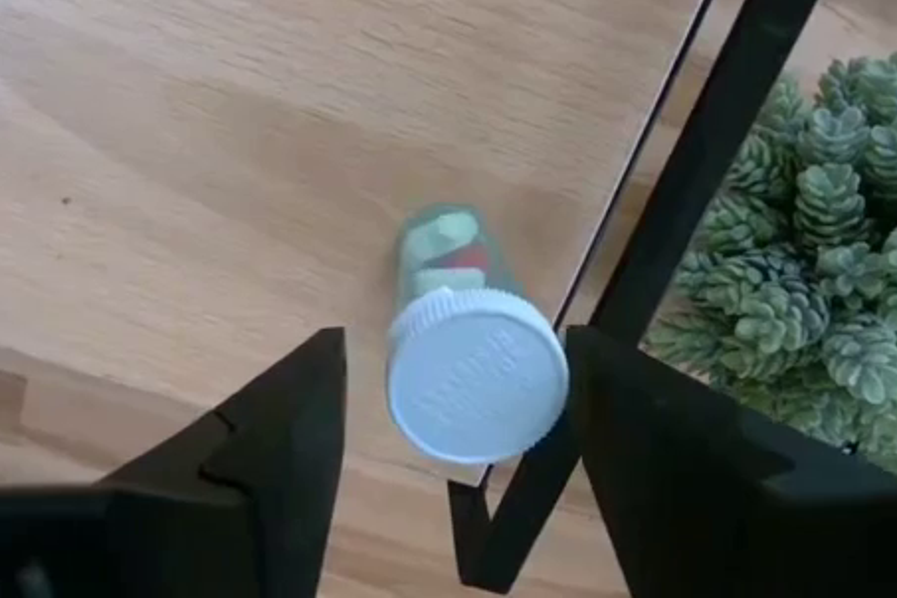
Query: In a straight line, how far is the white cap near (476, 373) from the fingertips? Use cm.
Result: approximately 1.6 cm
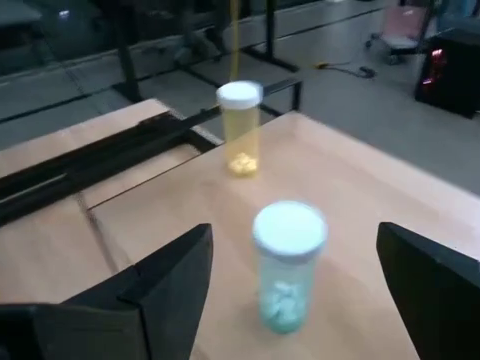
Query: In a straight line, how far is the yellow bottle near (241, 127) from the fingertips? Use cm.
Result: approximately 12.3 cm
